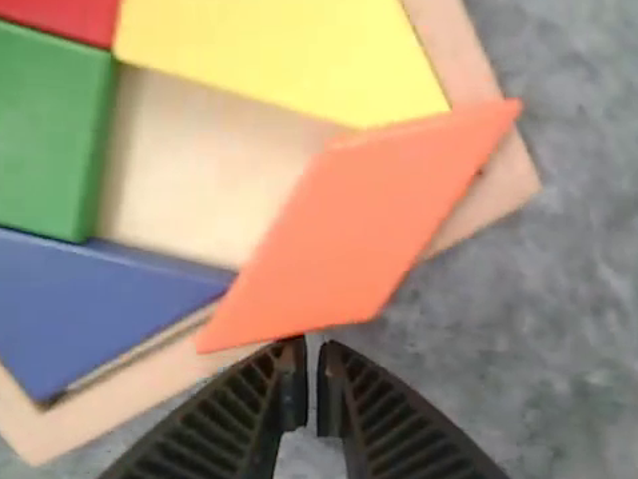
| the orange parallelogram near (354, 228) camera range | 108 millimeters |
| distance between the surface at (505, 352) and the orange parallelogram near (354, 228) | 53 millimeters |
| 3D dist the surface at (187, 203) to the surface at (135, 315) | 24 millimeters |
| the surface at (164, 299) distance from viewpoint | 121 millimeters |
| measured distance the surface at (224, 440) to the surface at (280, 363) | 23 millimeters |
| the surface at (224, 440) distance to camera | 93 millimeters |
| the surface at (6, 83) depth estimate | 110 millimeters |
| the surface at (164, 299) to the surface at (6, 83) straight line | 47 millimeters |
